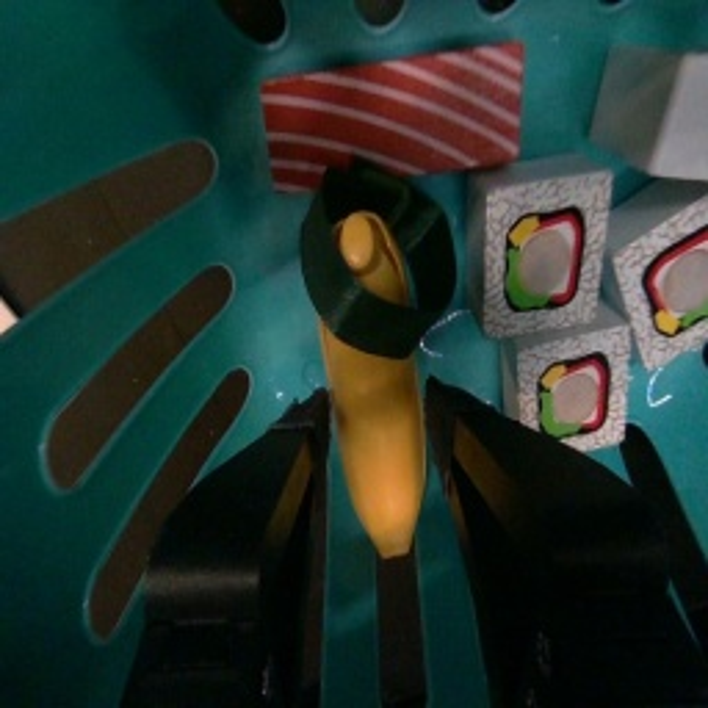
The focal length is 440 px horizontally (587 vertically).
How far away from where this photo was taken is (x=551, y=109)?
130 millimetres

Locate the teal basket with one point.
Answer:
(125, 277)

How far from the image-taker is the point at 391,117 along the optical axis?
125mm

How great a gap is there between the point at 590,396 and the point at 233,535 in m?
0.121

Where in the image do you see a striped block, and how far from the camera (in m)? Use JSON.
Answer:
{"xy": [402, 117], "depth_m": 0.125}

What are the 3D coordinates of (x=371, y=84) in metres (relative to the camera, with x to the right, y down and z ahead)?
(0.005, -0.057, 0.122)

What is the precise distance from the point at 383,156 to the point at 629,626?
104 millimetres

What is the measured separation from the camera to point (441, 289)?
0.407ft

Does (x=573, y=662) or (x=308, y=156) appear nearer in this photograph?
(x=573, y=662)

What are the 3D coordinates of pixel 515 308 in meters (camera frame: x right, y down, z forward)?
(0.051, -0.011, 0.136)

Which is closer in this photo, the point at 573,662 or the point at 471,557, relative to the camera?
the point at 573,662

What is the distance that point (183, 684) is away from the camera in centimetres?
6.5

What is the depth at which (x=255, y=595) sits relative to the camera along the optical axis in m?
0.070

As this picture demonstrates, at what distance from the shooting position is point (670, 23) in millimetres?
122

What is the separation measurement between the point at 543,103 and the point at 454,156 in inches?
1.17

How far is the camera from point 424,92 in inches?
4.80

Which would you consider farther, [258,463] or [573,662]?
[258,463]

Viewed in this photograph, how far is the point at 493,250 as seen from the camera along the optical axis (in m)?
0.130

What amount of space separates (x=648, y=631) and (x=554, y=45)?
0.115 m
